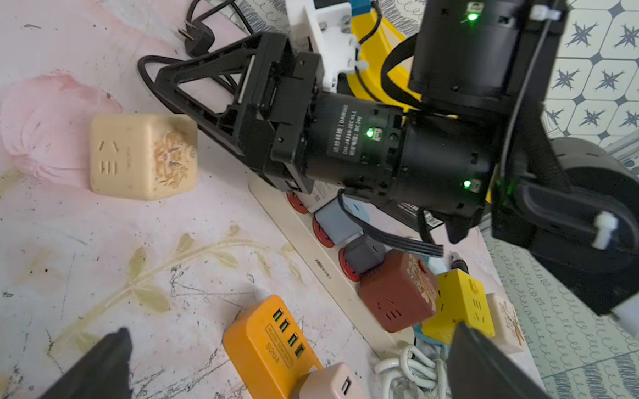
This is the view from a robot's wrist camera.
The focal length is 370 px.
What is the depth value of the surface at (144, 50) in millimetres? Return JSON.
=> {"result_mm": 380}
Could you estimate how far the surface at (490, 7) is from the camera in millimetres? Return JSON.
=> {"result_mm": 170}
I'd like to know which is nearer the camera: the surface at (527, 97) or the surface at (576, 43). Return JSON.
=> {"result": "surface at (527, 97)"}
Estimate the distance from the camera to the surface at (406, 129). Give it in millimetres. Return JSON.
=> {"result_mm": 213}
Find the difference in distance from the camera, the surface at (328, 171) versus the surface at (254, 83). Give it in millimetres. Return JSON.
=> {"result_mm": 31}
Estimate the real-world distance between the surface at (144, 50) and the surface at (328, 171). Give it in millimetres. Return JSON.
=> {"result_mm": 289}
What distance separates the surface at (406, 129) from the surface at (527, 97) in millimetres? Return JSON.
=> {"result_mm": 60}
